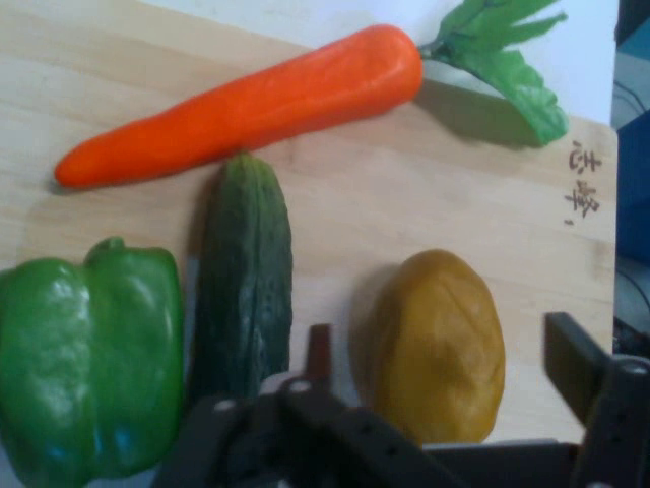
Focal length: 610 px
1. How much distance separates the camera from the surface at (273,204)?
About 26.1 cm
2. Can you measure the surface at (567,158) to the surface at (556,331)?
About 20.0 cm
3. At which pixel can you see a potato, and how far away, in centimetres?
(438,346), 23.7 cm
